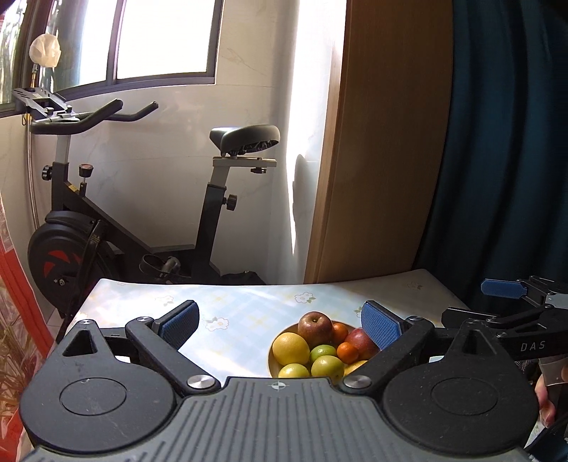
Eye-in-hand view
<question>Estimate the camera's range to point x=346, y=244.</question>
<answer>Approximately 634 millimeters.</answer>
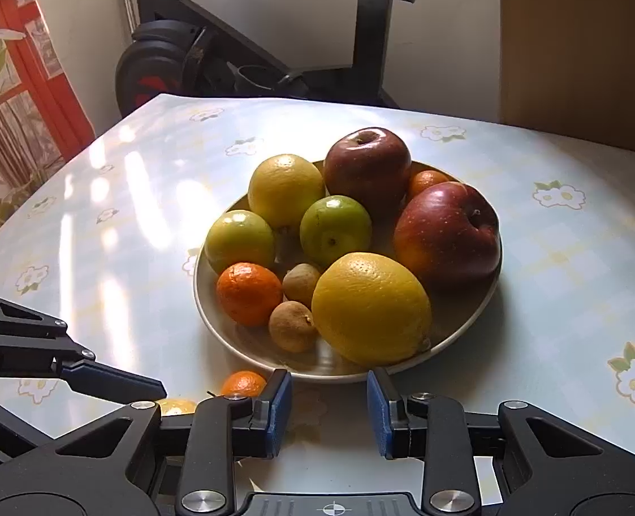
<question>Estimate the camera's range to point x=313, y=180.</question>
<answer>Approximately 292 millimeters.</answer>
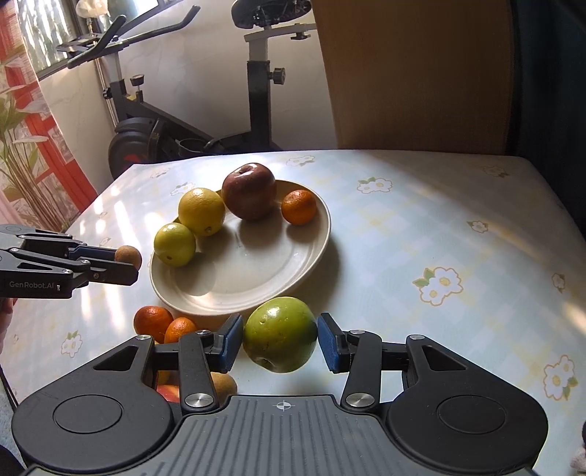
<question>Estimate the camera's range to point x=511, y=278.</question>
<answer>Approximately 192 millimeters.</answer>
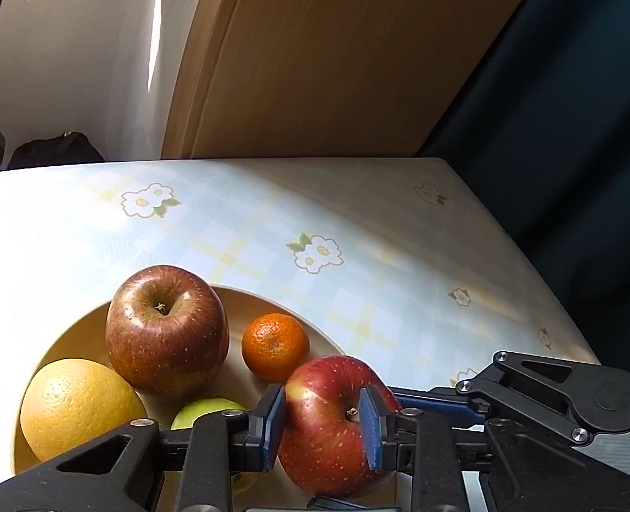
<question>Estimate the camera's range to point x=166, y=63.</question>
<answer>Approximately 437 millimeters.</answer>
